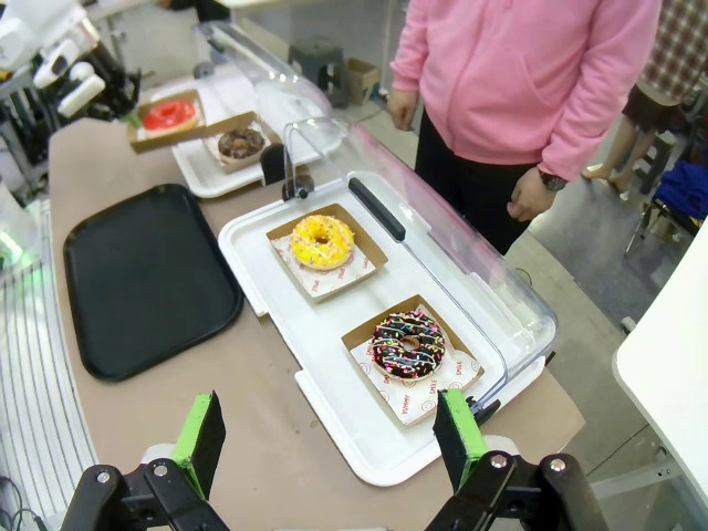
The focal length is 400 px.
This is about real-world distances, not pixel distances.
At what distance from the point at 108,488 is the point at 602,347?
1.89m

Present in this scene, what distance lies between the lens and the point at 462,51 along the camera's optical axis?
1.988 ft

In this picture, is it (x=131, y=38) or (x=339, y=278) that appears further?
(x=131, y=38)

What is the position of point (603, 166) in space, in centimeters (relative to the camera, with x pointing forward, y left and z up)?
(221.6, -163.5, 70.3)

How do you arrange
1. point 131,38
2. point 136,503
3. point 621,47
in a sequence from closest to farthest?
point 136,503 < point 621,47 < point 131,38

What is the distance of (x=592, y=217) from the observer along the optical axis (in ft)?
6.71

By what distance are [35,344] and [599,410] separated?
6.065ft

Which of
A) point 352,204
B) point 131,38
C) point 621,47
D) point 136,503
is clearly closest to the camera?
point 136,503

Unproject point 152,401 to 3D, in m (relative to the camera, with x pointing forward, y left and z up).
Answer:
(0.462, 0.266, -0.168)

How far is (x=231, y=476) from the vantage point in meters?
0.42

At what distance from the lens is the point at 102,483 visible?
0.07 m

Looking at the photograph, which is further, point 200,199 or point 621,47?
point 200,199

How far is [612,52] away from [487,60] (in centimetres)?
21.1

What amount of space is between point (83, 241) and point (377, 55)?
9.319 feet

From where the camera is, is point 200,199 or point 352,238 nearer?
point 352,238

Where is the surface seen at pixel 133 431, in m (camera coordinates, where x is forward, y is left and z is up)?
(0.436, 0.286, -0.205)

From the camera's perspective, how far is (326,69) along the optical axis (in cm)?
237.8

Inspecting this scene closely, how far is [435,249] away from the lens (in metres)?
0.43

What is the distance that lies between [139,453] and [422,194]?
48.0cm

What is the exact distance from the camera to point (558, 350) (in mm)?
1527

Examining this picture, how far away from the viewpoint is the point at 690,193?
1.44 metres

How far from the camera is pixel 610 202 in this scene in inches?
84.36

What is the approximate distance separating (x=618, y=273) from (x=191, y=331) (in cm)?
206.4
